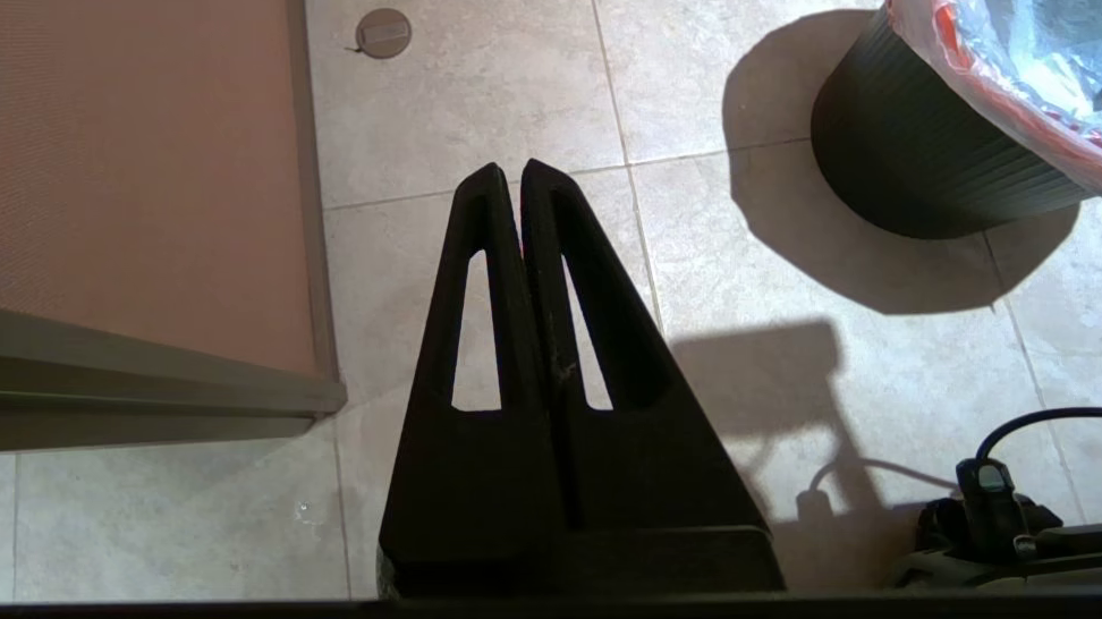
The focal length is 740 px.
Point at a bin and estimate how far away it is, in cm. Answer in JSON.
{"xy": [924, 154], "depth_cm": 54.8}
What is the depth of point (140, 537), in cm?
64.6
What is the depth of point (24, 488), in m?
0.662
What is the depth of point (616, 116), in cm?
73.9
